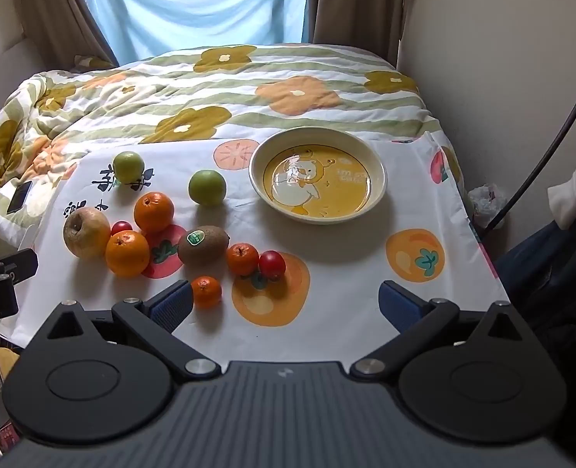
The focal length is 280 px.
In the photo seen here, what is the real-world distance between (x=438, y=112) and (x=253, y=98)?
0.799m

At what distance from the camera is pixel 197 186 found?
1.222 feet

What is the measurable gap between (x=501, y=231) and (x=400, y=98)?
1.914ft

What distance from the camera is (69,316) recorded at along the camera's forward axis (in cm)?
7.0

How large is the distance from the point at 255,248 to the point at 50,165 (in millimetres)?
914

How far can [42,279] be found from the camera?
31.8cm

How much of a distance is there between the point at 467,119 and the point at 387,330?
3.176 ft

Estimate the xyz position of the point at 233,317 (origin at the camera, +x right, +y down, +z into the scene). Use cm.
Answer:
(-6.2, 9.5, 31.4)

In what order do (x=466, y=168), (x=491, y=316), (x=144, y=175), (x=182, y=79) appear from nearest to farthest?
1. (x=491, y=316)
2. (x=144, y=175)
3. (x=466, y=168)
4. (x=182, y=79)

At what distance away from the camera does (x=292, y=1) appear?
4.023 feet

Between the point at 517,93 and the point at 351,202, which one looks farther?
the point at 517,93

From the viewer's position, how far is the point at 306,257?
360 millimetres

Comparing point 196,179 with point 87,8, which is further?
point 87,8

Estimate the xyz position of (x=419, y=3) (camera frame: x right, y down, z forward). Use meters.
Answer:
(0.634, -1.066, 0.922)

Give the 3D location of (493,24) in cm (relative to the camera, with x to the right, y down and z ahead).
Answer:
(68.7, -67.0, 56.9)

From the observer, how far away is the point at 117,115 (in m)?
0.889

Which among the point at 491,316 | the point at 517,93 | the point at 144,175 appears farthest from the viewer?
the point at 517,93

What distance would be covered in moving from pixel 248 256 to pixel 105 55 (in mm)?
1788

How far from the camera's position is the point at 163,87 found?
991 millimetres

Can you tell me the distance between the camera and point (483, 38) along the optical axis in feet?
2.118

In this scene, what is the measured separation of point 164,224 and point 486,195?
92.6 centimetres

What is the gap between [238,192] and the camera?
0.419 m
